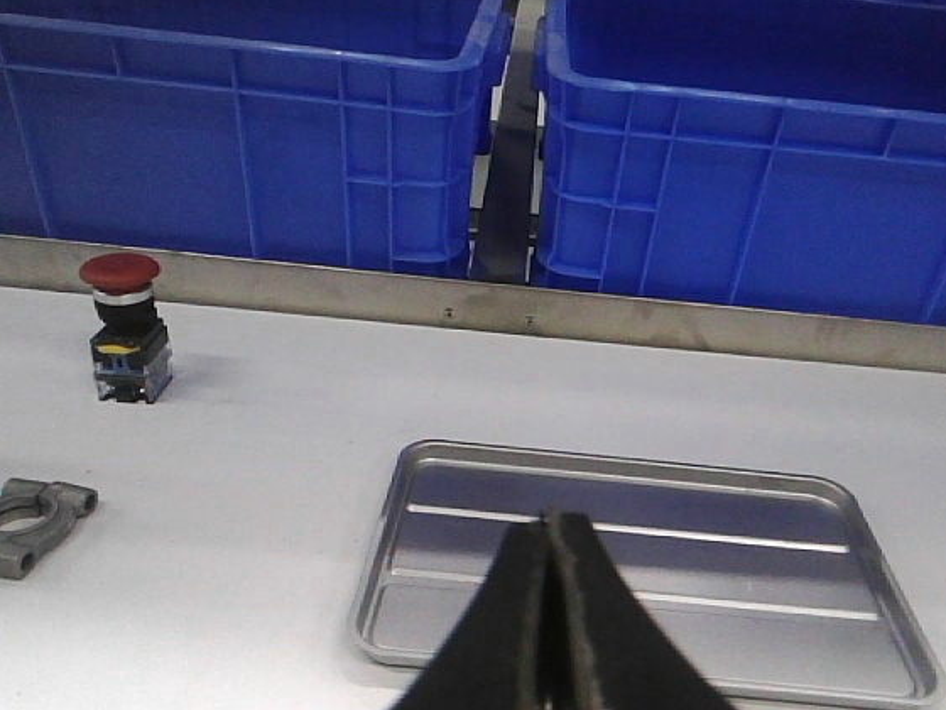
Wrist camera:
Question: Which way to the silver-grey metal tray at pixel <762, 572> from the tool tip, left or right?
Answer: In the photo, the silver-grey metal tray at pixel <762, 572> is found to the right of the gripper.

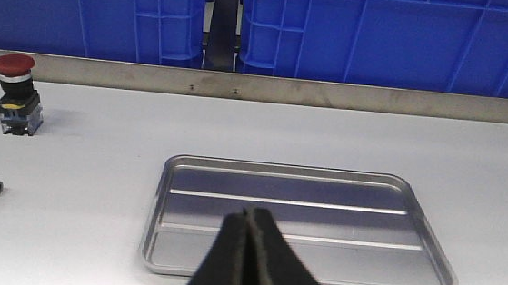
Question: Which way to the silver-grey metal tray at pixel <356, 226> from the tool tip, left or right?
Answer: In the photo, the silver-grey metal tray at pixel <356, 226> is found to the right of the gripper.

